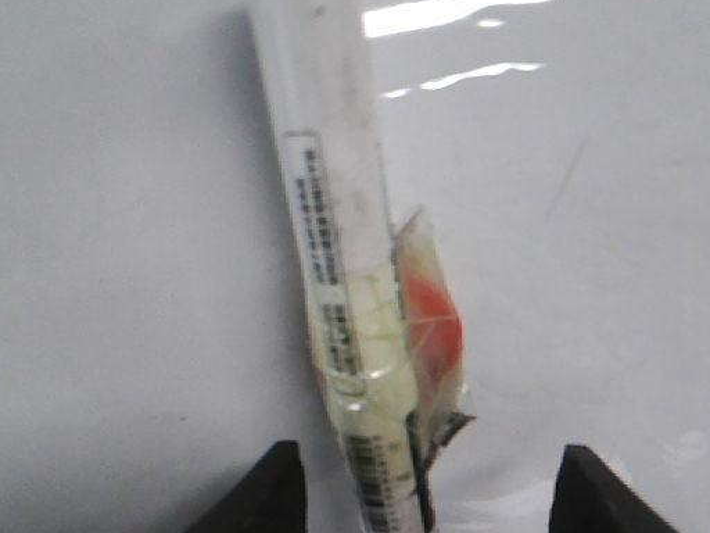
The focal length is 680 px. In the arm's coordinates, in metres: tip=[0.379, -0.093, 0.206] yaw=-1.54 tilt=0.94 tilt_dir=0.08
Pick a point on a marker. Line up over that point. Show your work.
Marker: at (308, 32)
Going straight down, the gripper lands at: (433, 528)
Error right in the image ~ -0.018 m
Error up in the image ~ 0.055 m
Image right, in the arm's axes = (cos(yaw), sin(yaw)) = (cos(-1.54), sin(-1.54)) = (0.031, -1.000)
Image up, in the arm's axes = (-sin(yaw), cos(yaw)) = (1.000, 0.031)
Move = error right * image right + error up * image up = -0.018 * (0.031, -1.000) + 0.055 * (1.000, 0.031) = (0.054, 0.020) m
Target = tip + move = (0.379, -0.093) + (0.054, 0.020) = (0.433, -0.073) m
Distance to move = sqrt(0.054**2 + 0.020**2) = 0.058 m
Lined up already (within 0.02 m)? 0.058 >= 0.02, so no
